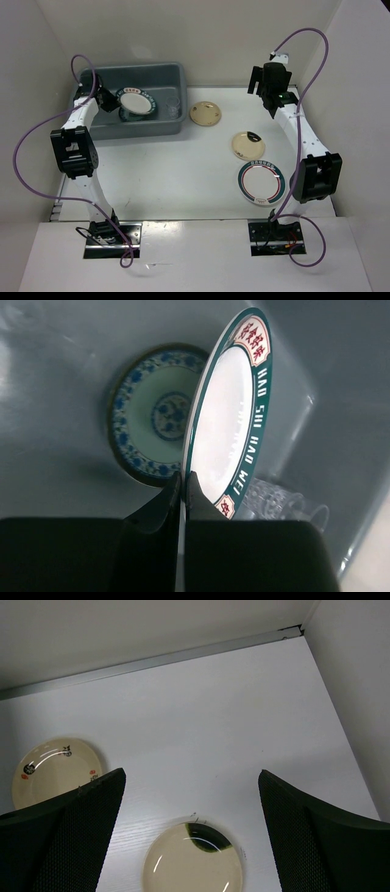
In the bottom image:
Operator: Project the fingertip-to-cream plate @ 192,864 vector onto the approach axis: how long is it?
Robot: 0.5 in
